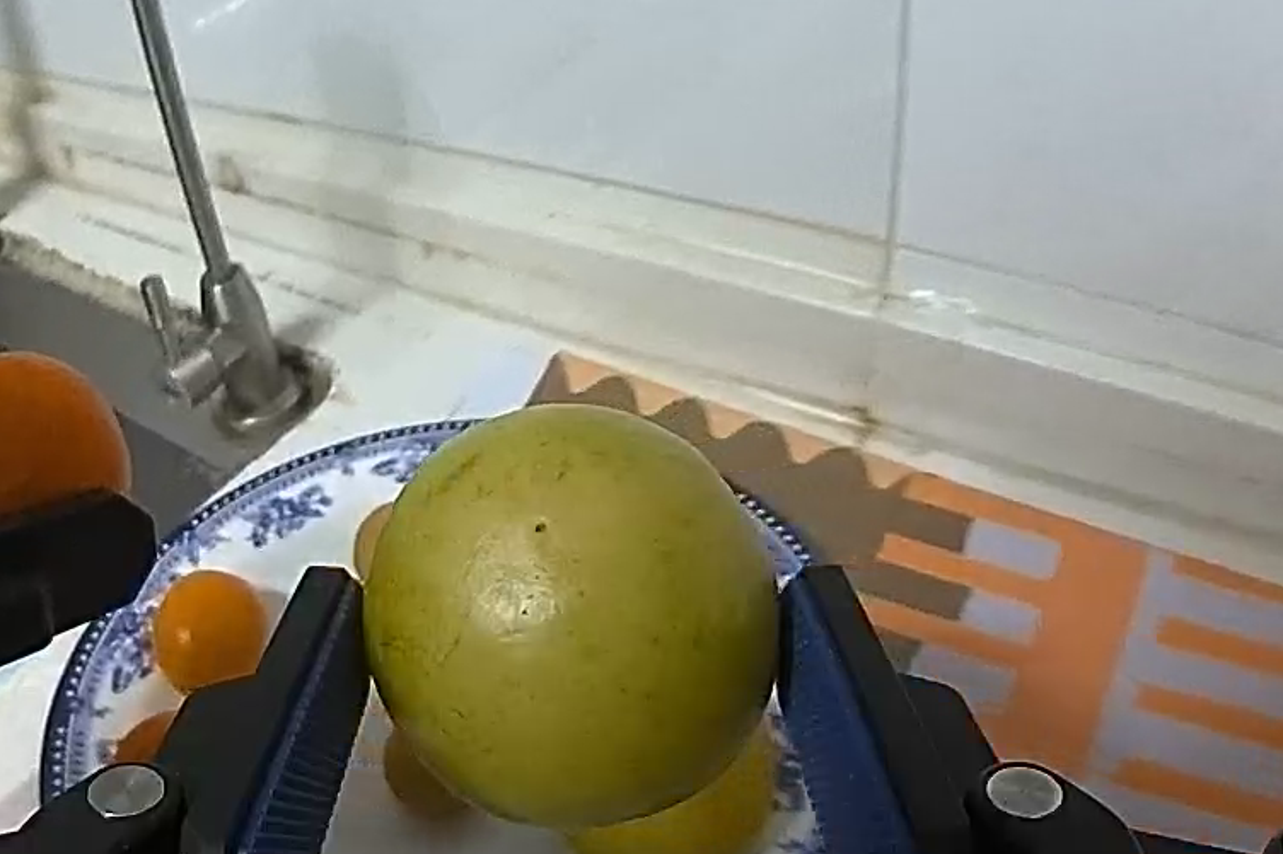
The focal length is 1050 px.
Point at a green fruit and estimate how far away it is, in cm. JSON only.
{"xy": [570, 614], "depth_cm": 9.8}
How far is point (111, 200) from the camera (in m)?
0.542
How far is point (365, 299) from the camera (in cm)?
43.7
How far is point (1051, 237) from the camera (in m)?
0.292
